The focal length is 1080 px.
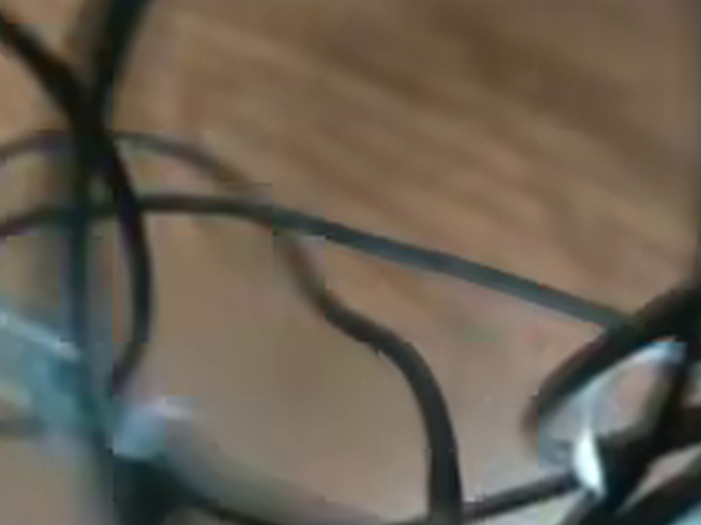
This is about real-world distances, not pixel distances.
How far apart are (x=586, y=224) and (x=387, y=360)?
70 mm

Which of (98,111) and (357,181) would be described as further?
(98,111)

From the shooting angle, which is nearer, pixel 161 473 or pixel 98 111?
pixel 161 473

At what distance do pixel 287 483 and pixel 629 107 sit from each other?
15.0 centimetres

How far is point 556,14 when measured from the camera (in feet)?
1.016

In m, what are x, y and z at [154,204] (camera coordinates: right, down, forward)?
(-0.067, -0.020, 0.365)

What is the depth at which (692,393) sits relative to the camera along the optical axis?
0.282 meters

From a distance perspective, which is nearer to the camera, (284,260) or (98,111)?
(284,260)

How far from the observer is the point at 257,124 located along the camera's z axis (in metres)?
0.350

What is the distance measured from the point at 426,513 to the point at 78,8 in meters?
0.218

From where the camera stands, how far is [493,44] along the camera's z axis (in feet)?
1.040

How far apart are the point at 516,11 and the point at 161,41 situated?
0.413 ft

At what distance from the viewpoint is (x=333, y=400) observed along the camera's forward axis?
1.075 ft

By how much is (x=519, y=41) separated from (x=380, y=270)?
78 millimetres

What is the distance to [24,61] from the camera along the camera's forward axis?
39.8cm

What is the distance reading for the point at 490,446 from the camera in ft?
0.999

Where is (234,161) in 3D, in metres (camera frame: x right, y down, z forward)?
(-0.038, -0.033, 0.353)

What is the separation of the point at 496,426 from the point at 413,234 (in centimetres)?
6.2

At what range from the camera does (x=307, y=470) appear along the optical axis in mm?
329

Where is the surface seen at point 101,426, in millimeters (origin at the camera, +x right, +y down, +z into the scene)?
(-85, 56, 365)

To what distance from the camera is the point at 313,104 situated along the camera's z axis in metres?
0.342
